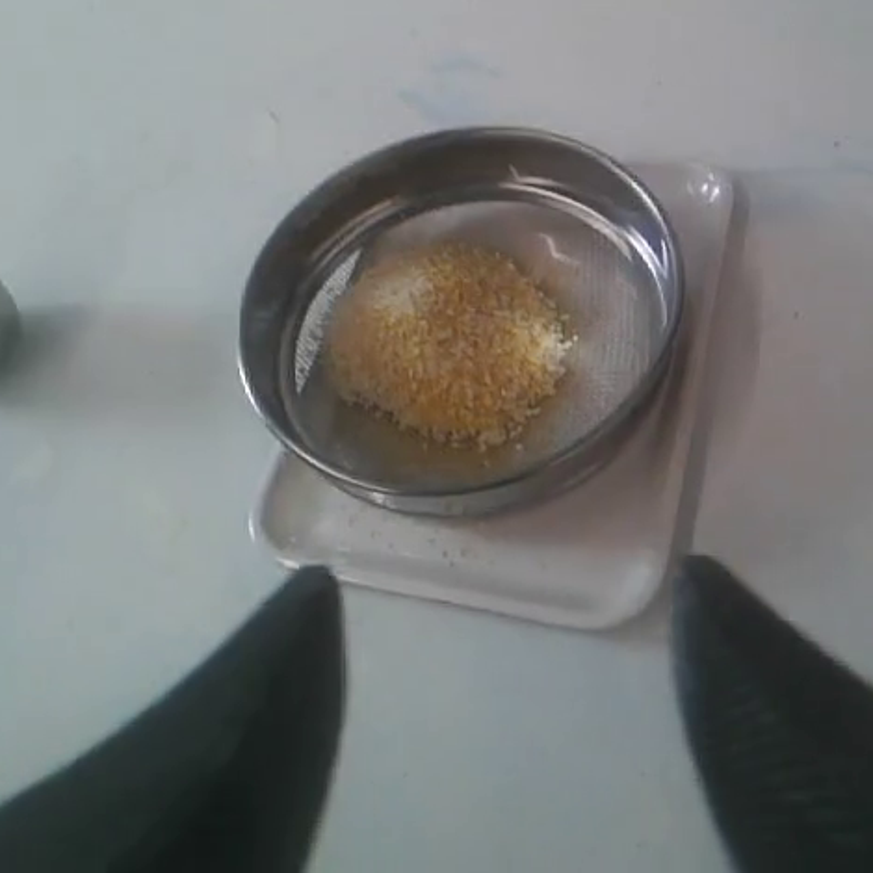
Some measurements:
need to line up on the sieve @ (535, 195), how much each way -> 0.026m to the right; 0.003m up
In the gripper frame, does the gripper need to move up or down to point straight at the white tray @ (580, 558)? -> down
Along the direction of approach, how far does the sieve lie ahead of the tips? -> 0.377m
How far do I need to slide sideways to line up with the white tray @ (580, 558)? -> 0.039m to the right
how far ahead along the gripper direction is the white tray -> 0.235m
